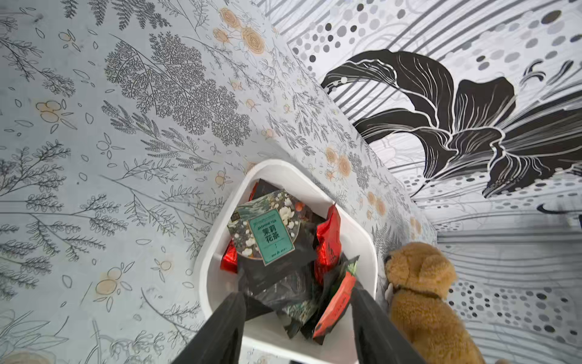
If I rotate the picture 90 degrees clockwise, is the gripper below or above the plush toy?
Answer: above
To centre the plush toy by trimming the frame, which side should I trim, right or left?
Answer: left
